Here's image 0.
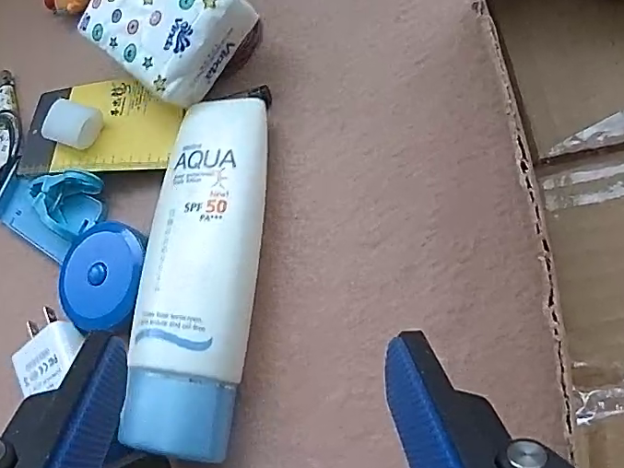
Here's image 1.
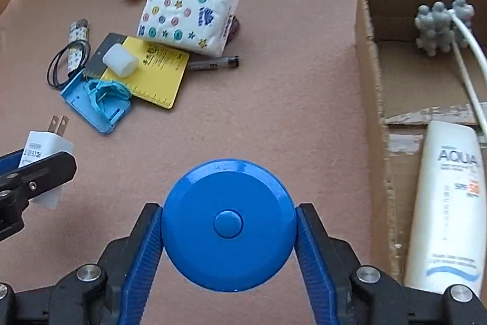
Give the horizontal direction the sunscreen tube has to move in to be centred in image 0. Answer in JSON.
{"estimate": "right"}
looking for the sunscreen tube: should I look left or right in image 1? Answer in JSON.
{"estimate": "right"}
